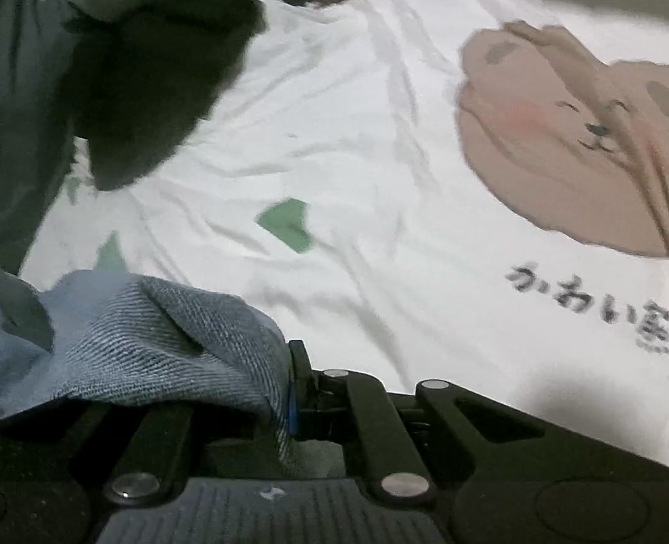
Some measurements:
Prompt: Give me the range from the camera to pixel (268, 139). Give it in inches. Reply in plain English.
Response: Depth: 15.3 inches.

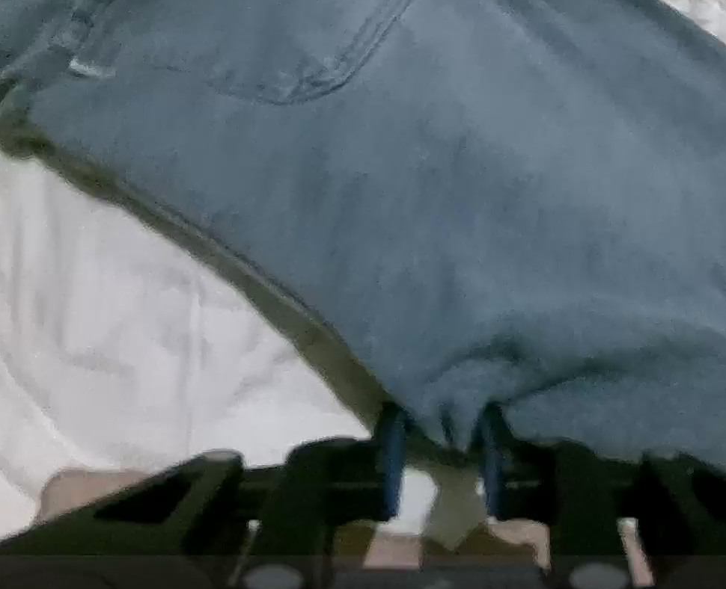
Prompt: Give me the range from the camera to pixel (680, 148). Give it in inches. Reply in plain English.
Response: Depth: 8.9 inches.

